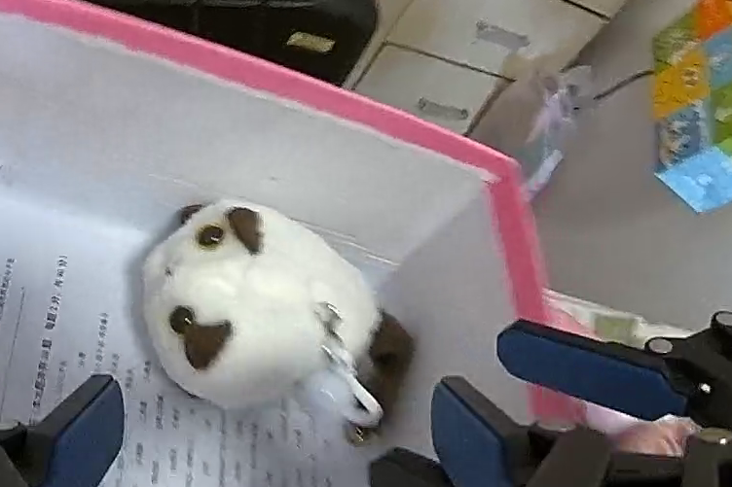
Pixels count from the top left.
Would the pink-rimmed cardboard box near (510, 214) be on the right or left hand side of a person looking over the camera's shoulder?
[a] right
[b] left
a
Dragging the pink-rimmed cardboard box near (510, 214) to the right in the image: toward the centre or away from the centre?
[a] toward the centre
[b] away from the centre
b
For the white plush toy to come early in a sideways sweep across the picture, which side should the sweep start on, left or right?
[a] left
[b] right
a
